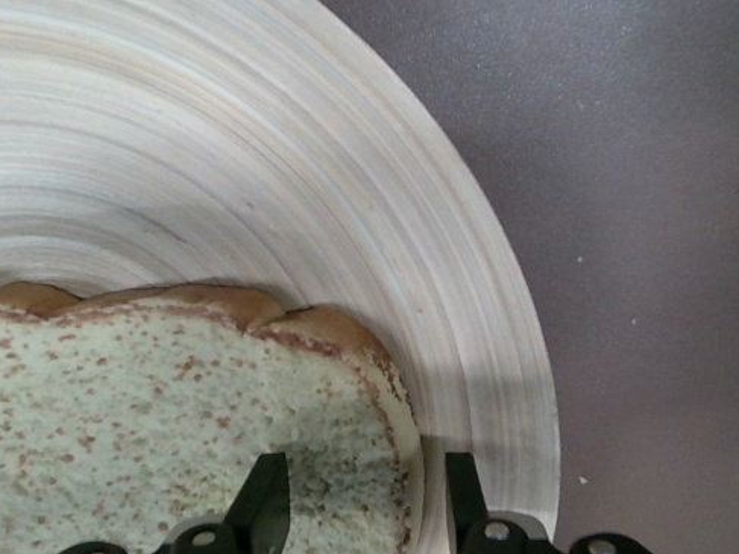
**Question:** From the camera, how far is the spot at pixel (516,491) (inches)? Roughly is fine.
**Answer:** 6 inches

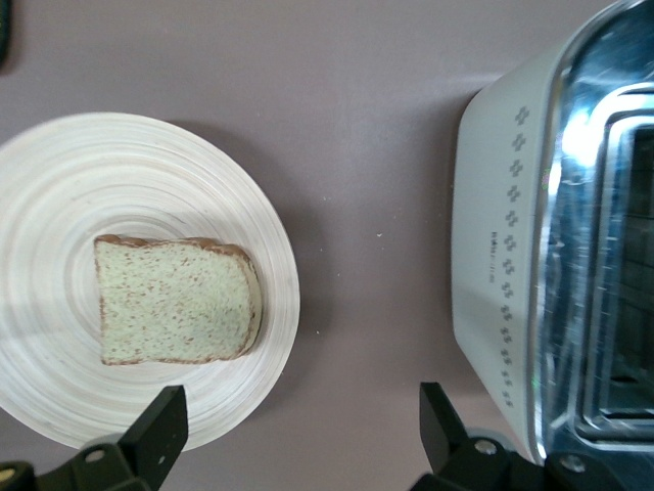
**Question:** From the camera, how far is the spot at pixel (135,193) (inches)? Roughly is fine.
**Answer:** 14 inches

